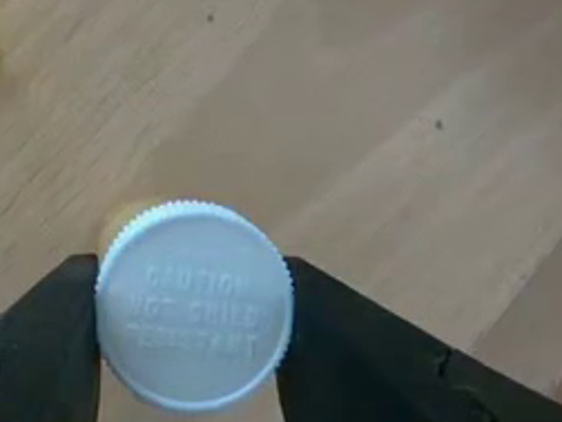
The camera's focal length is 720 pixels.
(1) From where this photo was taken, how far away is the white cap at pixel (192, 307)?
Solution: Roughly 9.3 cm from the viewpoint.
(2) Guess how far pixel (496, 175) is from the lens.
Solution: The depth is 16.9 cm.
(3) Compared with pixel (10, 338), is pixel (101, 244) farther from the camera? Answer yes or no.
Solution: Yes.
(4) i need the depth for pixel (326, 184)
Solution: That's 16.0 cm.
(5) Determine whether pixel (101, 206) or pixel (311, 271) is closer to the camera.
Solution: Pixel (311, 271), it seems.
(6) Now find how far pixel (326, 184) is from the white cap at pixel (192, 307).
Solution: Around 7.3 cm, point to point.
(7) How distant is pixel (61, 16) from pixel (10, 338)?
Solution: Around 9.3 cm.
